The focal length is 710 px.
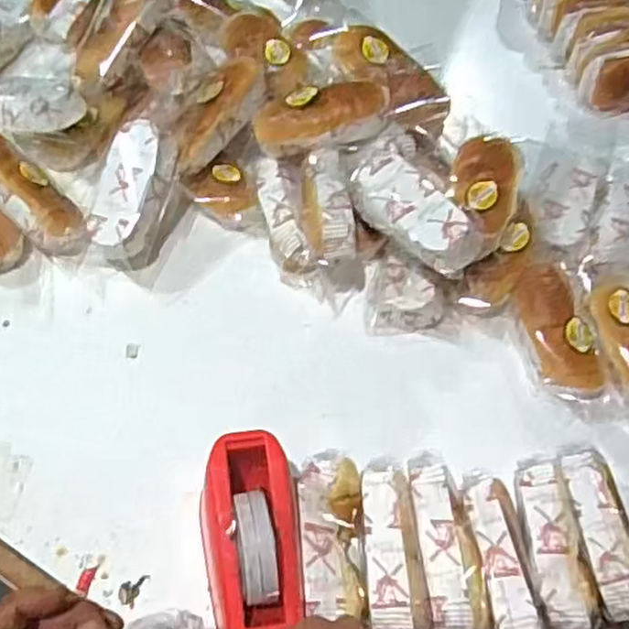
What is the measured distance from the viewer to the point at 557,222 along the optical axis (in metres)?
0.79

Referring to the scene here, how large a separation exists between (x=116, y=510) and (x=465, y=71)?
0.78 metres

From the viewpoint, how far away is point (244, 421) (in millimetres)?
670

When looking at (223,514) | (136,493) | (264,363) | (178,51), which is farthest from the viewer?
(178,51)

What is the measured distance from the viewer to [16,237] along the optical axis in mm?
716

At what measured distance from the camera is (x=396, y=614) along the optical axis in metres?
0.54

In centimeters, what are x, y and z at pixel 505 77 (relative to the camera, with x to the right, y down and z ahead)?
(26.8, -33.4, 103.0)

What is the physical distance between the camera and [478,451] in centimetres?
67.3

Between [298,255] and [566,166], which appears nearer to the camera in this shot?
[298,255]

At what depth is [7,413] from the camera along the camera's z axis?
2.150ft

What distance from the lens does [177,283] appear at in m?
0.75

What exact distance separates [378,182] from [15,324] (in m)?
0.39

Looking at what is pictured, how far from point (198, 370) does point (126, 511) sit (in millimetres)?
152

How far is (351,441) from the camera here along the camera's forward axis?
66.6cm

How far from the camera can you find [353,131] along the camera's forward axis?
0.75 m

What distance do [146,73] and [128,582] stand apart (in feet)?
1.74

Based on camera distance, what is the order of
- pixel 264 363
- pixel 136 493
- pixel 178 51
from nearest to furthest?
1. pixel 136 493
2. pixel 264 363
3. pixel 178 51

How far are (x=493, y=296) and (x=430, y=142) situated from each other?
177mm

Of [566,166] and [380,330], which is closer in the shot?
[380,330]

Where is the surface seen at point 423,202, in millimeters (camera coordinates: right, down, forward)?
(103, -106, 689)

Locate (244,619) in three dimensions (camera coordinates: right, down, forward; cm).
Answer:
(-5.3, 22.8, 52.3)

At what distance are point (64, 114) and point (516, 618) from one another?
0.63 meters

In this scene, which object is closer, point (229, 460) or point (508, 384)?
point (229, 460)
